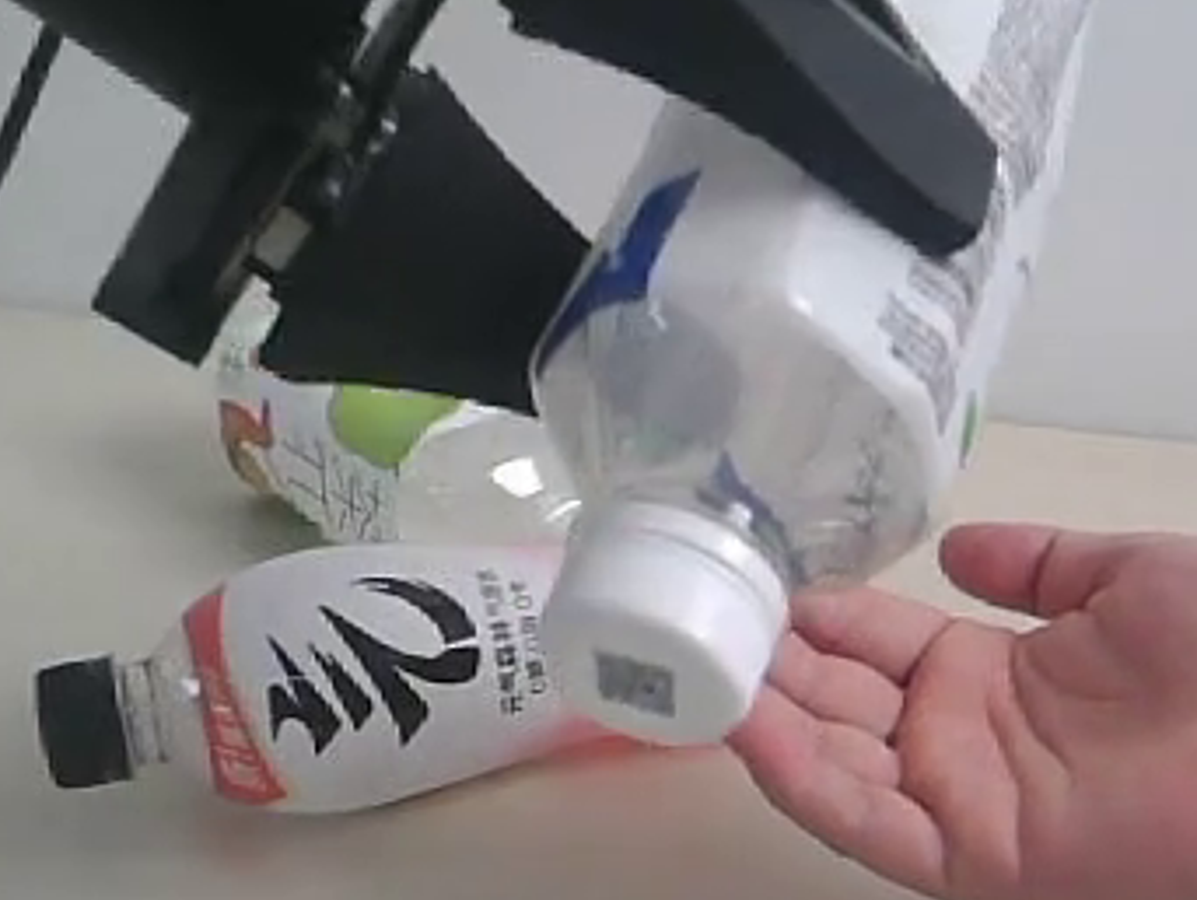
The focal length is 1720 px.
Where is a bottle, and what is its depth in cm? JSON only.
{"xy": [757, 365], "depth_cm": 21.8}
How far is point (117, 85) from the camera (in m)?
0.687
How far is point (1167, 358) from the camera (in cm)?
67.5
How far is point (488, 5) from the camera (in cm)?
64.4
